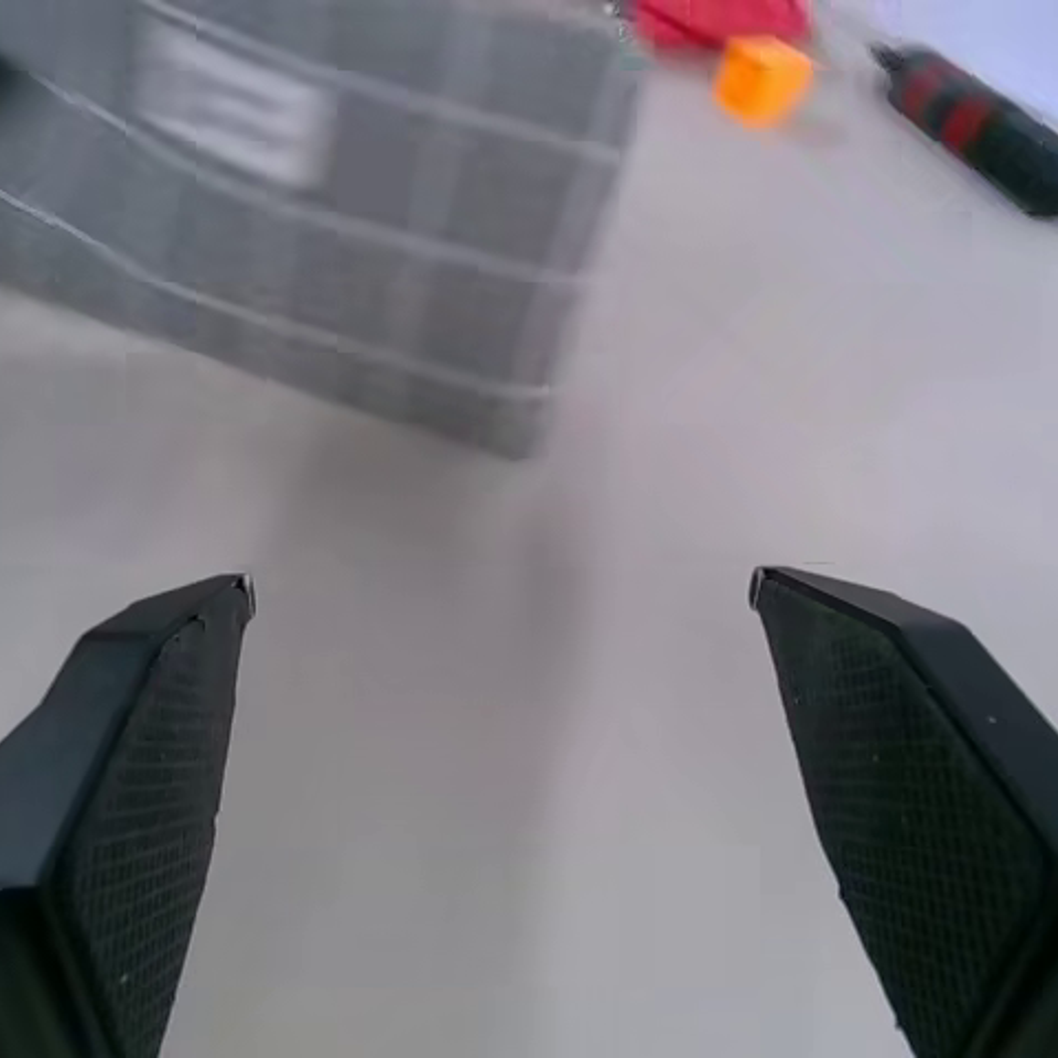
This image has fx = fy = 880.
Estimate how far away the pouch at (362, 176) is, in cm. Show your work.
Physical size ≈ 16.5 cm
Edges: (23, 76), (589, 244)
Apparent size = sqrt((589 - 23)^2 + (244 - 76)^2) = 590 px
Distance from the camera = focal length * physical size / apparent size = 880 * 16.5 / 590 = 24.6 cm
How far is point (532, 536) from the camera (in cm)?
25.8
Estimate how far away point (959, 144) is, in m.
0.496
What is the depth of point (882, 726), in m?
0.074
